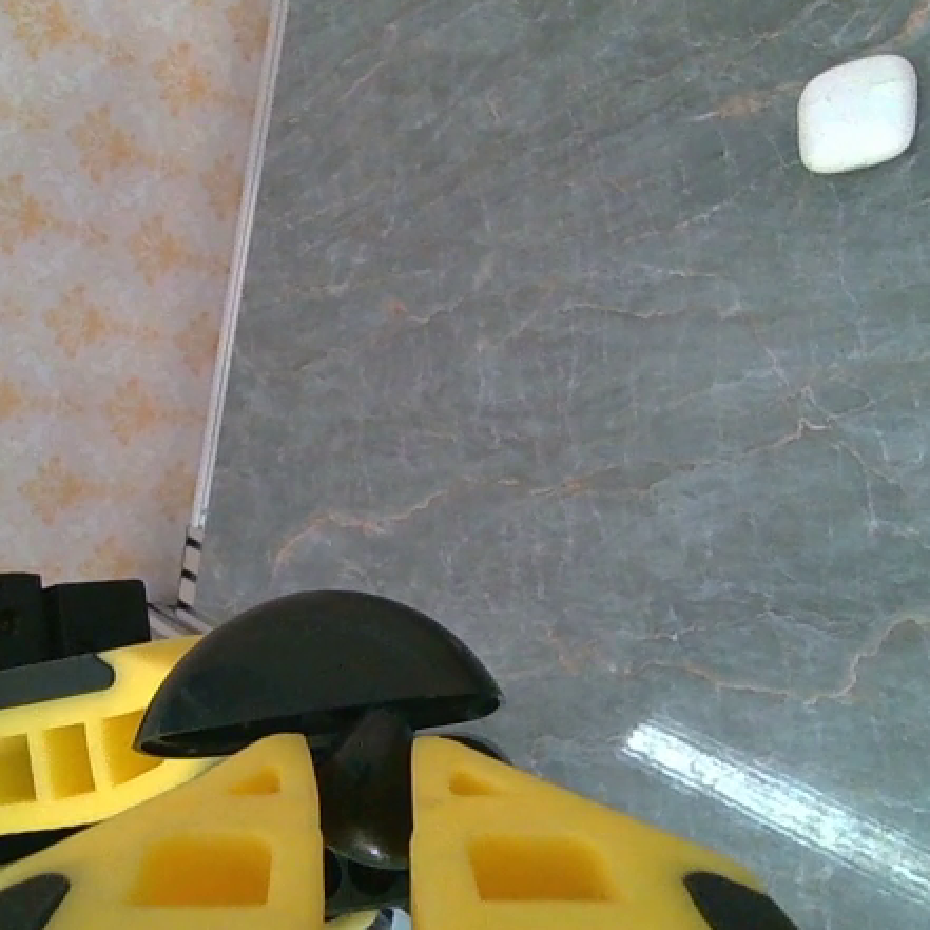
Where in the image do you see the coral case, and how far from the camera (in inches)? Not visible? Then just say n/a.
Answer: n/a
